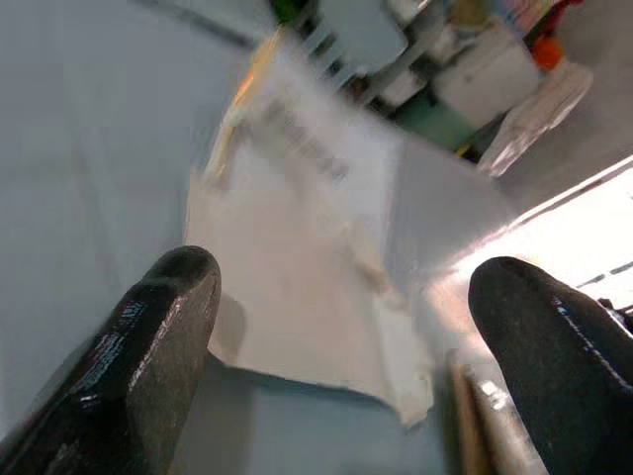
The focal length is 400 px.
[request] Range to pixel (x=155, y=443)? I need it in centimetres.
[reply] Pixel (x=155, y=443) sits about 6.7 cm away.
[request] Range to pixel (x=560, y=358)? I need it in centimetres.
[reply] Pixel (x=560, y=358) sits about 7.1 cm away.
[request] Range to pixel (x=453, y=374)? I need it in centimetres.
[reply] Pixel (x=453, y=374) sits about 22.5 cm away.
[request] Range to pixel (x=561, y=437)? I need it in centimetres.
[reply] Pixel (x=561, y=437) sits about 7.0 cm away.
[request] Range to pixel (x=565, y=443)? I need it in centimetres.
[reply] Pixel (x=565, y=443) sits about 6.9 cm away.
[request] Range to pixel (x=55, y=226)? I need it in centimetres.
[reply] Pixel (x=55, y=226) sits about 11.1 cm away.
